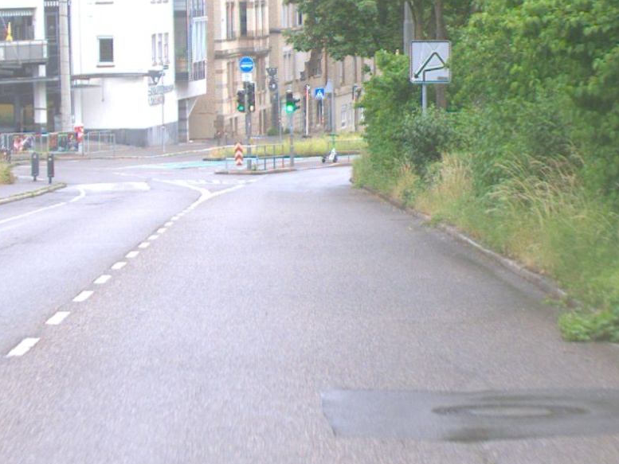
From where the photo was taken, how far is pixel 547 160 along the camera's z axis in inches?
1212

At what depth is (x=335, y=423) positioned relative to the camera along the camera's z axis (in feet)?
46.7

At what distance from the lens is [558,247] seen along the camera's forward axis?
27.9 m

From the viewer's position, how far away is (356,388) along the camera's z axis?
15.9 metres

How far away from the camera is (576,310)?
22158 mm

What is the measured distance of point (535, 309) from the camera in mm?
22891

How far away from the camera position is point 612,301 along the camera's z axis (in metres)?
21.8
